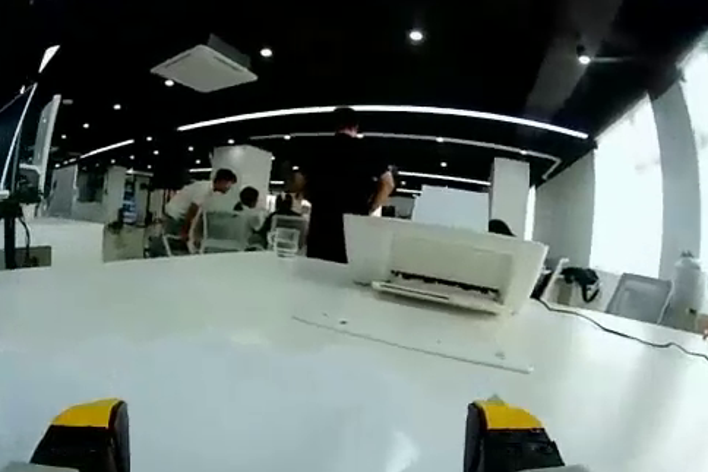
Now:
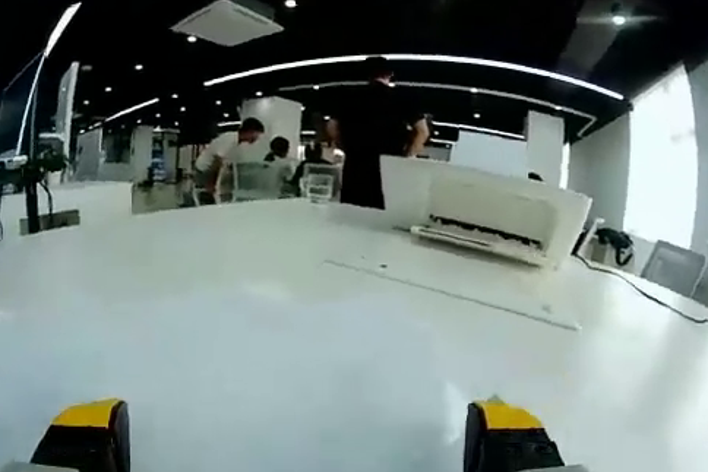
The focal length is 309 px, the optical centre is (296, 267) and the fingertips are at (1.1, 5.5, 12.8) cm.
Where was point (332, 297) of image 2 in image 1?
[297, 351]
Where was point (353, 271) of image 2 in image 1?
[315, 327]
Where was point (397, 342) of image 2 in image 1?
[355, 391]
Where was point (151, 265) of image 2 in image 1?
[131, 313]
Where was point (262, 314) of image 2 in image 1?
[236, 364]
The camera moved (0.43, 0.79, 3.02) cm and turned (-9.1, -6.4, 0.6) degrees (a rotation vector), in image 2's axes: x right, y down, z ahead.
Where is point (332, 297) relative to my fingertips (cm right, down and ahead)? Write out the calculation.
In image 1: (297, 351)
Lens distortion: small
With the camera's turn undone = (297, 351) rotated by (9.1, 6.4, -0.6) degrees = (332, 300)
Shift in y = 300 − 297 = 3 px, too small to triangulate
Depth ≈ 25.7 cm
Right of the camera = (x − centre x) × depth / focal length = (332 − 296) × 25.7 / 309 = 3.0 cm
Down from the camera = (y − centre y) × depth / focal length = (297 − 267) × 25.7 / 309 = 2.5 cm
From the fingertips = (right, down, depth) − fingertips = (3.0, 2.5, 25.7) − (1.1, 5.5, 12.8) = (1.9, -3.0, 12.9) cm
Is that point where the fingertips would close? no
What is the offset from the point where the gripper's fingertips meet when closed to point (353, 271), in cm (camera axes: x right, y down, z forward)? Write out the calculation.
In image 1: (315, 327)
Lens distortion: small
With the camera's turn undone = (315, 327) rotated by (9.1, 6.4, -0.6) degrees = (350, 277)
Shift in y = 277 − 271 = 6 px, too small to triangulate
Depth ≈ 33.1 cm
Right of the camera ≈ 6.2 cm
Down from the camera ≈ 0.3 cm
From the fingertips = (right, down, depth) − fingertips = (6.2, 0.3, 33.1) − (1.1, 5.5, 12.8) = (5.1, -5.2, 20.3) cm
Is that point where the fingertips would close? no
